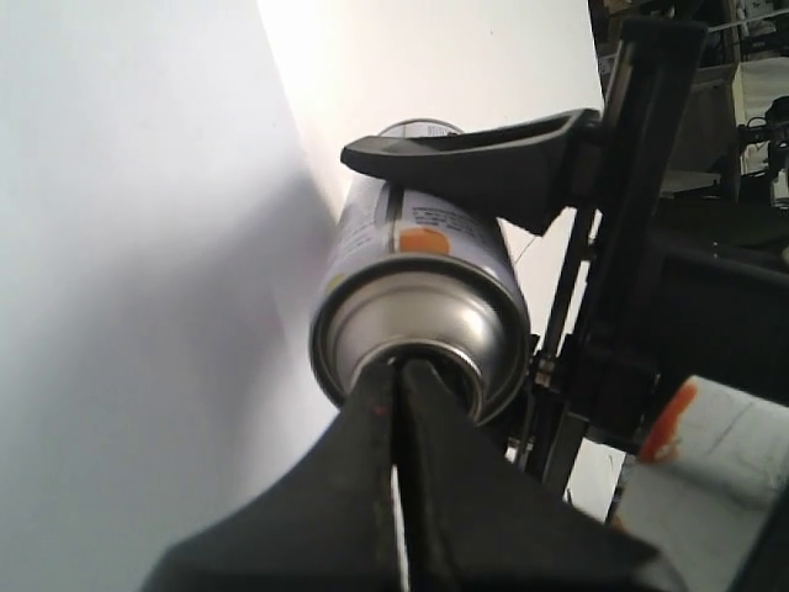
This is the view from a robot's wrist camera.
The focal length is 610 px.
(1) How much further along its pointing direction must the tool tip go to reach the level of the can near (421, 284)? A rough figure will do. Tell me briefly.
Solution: Something like 26 mm.
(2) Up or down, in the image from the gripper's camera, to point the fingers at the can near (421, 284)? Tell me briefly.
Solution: Should be up.
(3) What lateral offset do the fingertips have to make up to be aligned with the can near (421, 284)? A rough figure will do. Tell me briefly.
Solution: Close to 5 mm to the right.
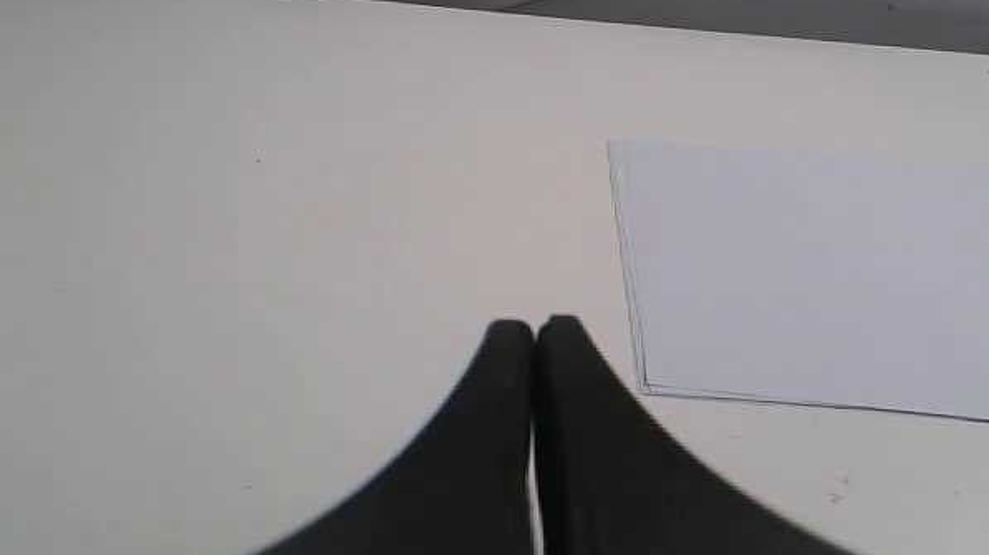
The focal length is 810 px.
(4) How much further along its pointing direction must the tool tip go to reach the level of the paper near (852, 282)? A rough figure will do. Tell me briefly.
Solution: Something like 278 mm.
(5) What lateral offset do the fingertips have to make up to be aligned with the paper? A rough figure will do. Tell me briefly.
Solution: Close to 165 mm to the right.
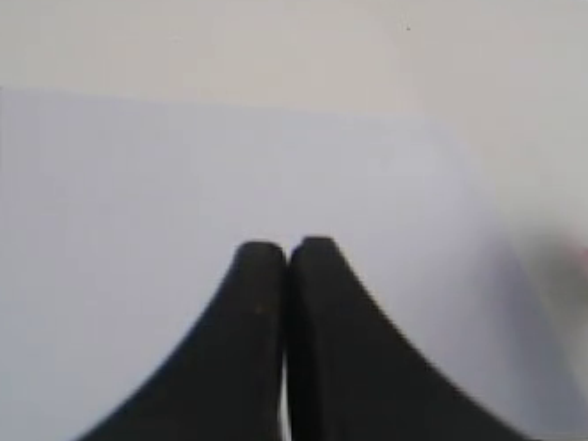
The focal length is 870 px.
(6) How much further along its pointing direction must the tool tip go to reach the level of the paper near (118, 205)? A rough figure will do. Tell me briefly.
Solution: Something like 300 mm.
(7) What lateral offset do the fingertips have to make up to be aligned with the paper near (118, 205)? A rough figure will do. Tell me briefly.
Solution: Close to 85 mm to the left.
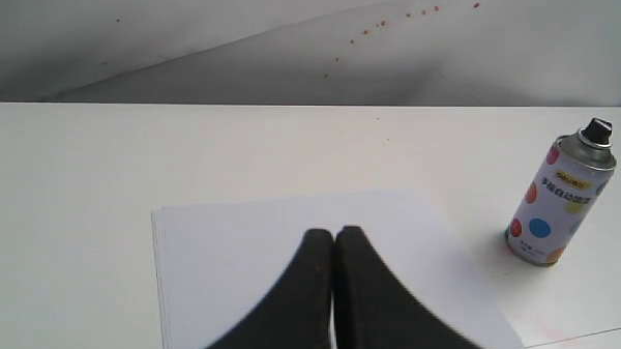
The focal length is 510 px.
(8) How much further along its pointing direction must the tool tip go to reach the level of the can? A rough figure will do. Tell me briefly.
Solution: Something like 343 mm.
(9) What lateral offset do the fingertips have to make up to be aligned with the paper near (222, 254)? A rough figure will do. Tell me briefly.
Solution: Close to 102 mm to the left.
